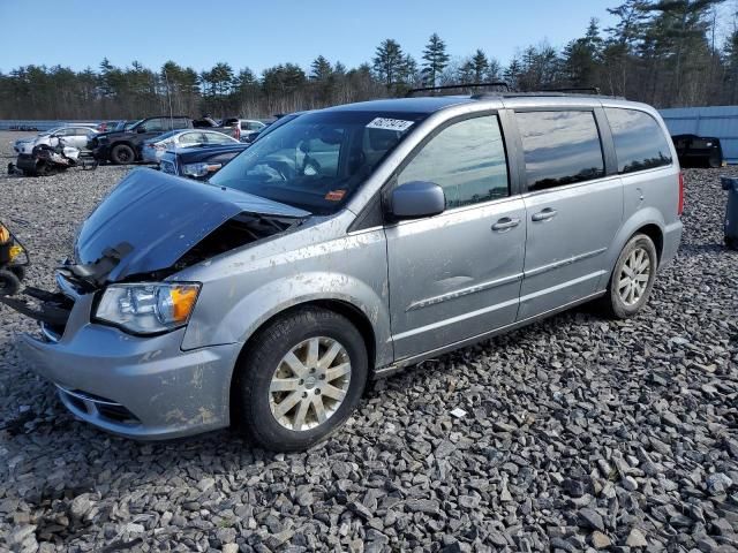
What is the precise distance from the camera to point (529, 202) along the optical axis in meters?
3.58

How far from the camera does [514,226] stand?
3.48 metres

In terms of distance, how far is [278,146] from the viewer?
3.75 metres

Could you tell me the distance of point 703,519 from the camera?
2.42 m

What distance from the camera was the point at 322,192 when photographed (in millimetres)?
3080

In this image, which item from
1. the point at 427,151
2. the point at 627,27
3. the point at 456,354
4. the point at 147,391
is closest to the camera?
the point at 147,391

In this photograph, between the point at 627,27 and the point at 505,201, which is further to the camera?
the point at 627,27

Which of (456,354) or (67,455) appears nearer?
(67,455)

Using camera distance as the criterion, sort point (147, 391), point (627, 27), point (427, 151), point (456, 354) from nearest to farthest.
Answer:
point (147, 391)
point (427, 151)
point (456, 354)
point (627, 27)

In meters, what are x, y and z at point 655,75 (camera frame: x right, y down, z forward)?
(22.48, -15.79, 42.88)

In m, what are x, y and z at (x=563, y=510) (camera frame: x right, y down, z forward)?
(0.88, 1.07, 2.48)

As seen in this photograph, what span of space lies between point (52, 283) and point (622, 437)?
5462 mm

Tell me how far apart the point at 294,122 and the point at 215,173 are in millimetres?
684

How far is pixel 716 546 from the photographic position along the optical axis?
226 centimetres

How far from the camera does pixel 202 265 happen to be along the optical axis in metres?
2.51

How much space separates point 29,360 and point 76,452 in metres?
0.55

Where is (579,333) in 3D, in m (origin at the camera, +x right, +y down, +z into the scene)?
(1.70, 0.46, 4.43)

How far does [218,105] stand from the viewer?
231ft

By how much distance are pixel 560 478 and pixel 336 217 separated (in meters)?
1.72

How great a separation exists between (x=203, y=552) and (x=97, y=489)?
0.73 m

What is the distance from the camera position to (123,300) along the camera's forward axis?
2.52 metres

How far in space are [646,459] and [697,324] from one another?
2.24 m

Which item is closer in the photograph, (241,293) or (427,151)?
(241,293)
